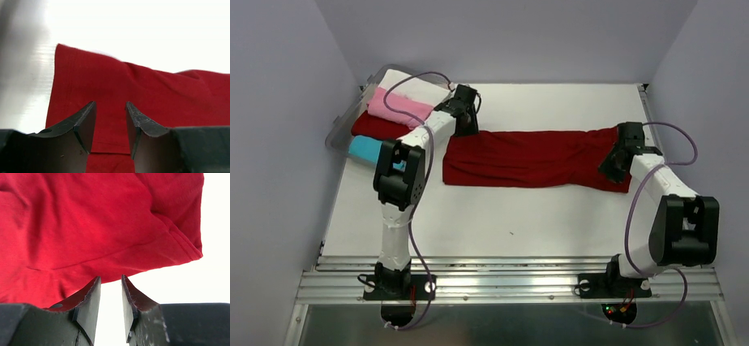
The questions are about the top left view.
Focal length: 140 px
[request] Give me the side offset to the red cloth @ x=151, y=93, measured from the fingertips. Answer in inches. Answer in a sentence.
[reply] I need to move sideways to line up with the red cloth @ x=151, y=93, and the move is 2.2 inches right.
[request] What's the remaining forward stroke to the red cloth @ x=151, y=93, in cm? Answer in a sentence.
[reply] The gripper's remaining advance to be level with the red cloth @ x=151, y=93 is 3.9 centimetres.
